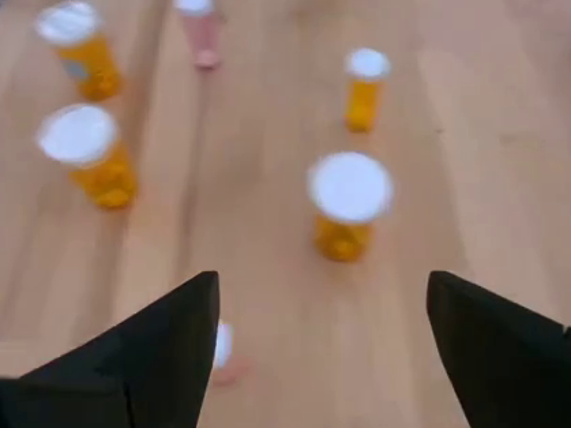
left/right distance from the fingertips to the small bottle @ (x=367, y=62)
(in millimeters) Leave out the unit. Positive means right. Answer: 49
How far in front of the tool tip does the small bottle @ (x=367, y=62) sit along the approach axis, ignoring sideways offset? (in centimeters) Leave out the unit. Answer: 22.5
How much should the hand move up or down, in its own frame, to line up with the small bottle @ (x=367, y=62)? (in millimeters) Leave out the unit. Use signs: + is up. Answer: 45
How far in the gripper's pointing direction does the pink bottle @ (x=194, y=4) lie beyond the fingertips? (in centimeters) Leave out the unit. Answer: 28.7
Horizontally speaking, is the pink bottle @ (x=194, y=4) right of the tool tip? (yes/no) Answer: No.
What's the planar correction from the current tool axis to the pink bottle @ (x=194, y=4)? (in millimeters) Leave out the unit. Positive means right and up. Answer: [-79, 87]
